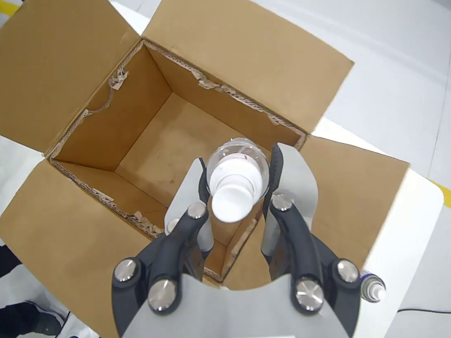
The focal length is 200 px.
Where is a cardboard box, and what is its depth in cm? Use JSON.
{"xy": [119, 111], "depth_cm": 33.7}
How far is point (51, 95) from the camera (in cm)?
24.2
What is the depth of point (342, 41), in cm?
124.3
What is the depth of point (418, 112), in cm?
115.4
